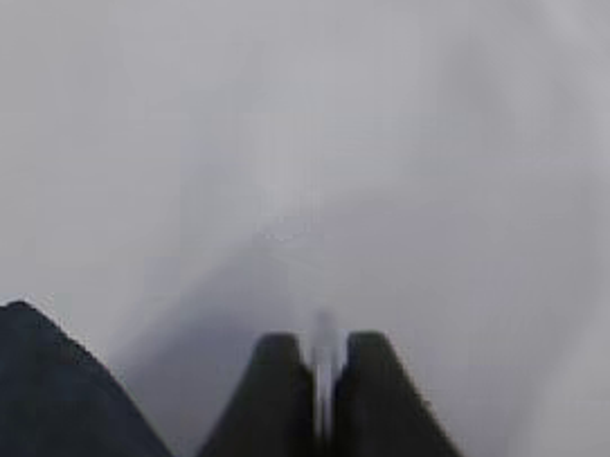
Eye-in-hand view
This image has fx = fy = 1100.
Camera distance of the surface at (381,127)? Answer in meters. 0.263
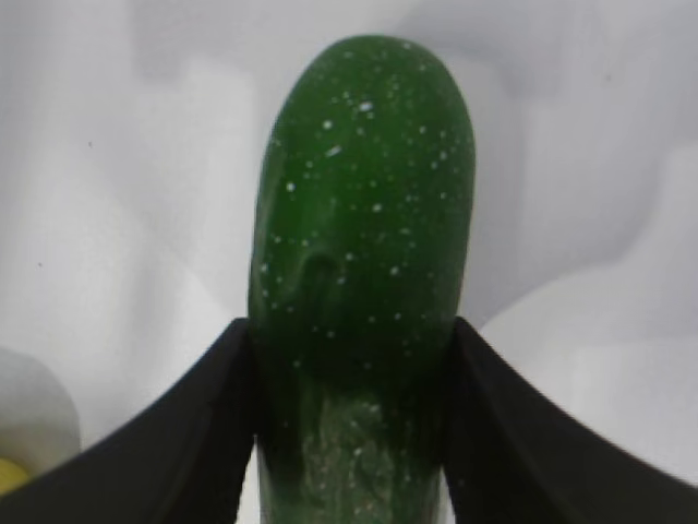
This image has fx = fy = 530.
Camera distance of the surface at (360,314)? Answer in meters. 0.087
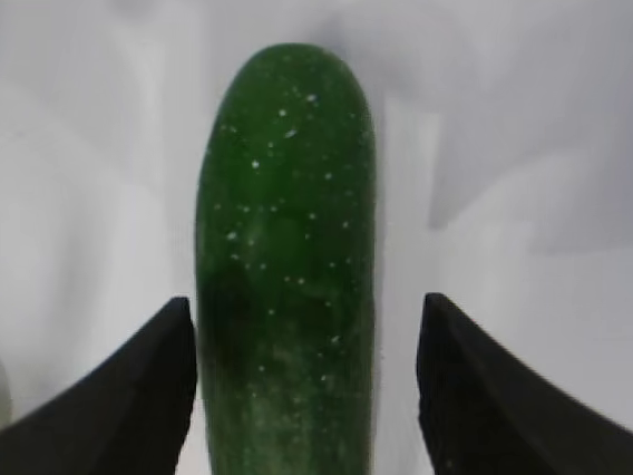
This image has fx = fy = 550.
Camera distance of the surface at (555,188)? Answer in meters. 0.148
